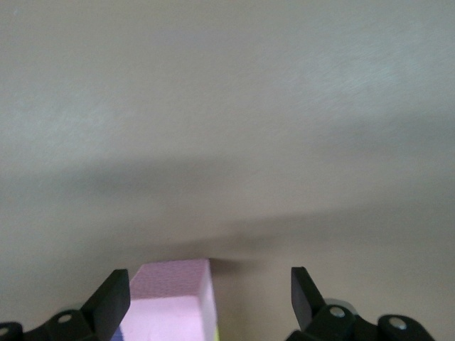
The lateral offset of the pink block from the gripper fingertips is 1 in left.
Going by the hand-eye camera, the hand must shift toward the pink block down.
